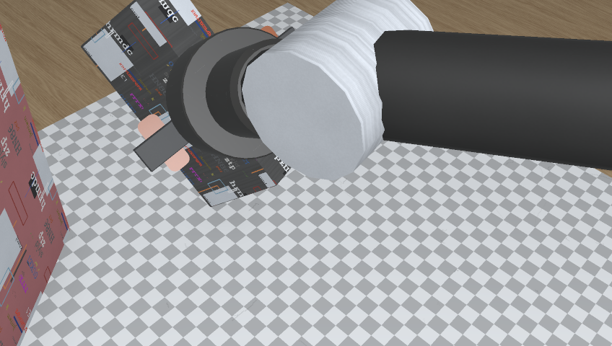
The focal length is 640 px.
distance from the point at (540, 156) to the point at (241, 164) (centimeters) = 30
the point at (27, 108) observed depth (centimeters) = 43
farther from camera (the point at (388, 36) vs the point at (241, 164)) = point at (241, 164)
